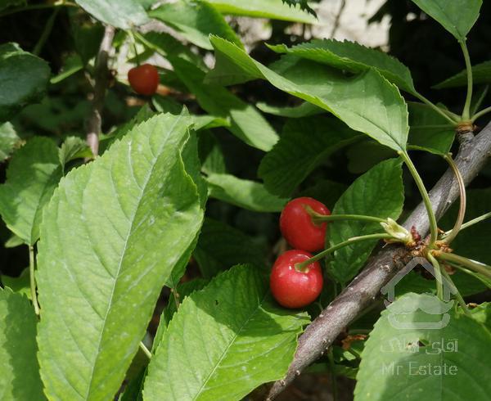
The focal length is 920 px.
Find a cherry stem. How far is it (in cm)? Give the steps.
Location: (340, 246)
Edges: (295, 265), (389, 234)
Size in the image = √((389 - 295)² + (265 - 234)²) = 99 px
Real size ≈ 3.3 cm
Depth = focal length · real size / size in the image = 920 · 3.3 / 99 = 30.7 cm
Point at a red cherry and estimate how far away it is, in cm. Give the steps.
Location: (295, 280)
Edges: (292, 250), (298, 307)
Size in the image = √((298 - 292)² + (307 - 250)²) = 57 px
Real size ≈ 1.9 cm
Depth = focal length · real size / size in the image = 920 · 1.9 / 57 = 30.7 cm
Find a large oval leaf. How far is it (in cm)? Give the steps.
Location: (326, 91)
Edges: (212, 43), (407, 120)
Size in the image = √((407 - 212)² + (120 - 43)²) = 210 px
Real size ≈ 6.9 cm
Depth = focal length · real size / size in the image = 920 · 6.9 / 210 = 30.2 cm
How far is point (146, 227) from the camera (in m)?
0.264
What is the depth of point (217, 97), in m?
0.402
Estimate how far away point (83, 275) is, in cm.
26.1
